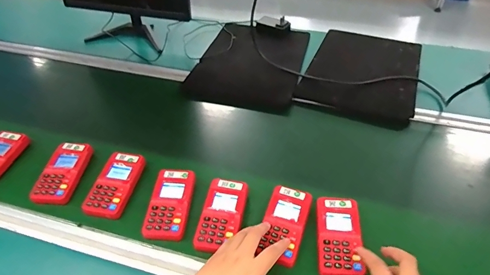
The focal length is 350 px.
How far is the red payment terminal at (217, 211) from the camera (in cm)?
54.9
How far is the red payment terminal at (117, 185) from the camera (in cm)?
59.6
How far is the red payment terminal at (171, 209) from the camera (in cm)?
56.4
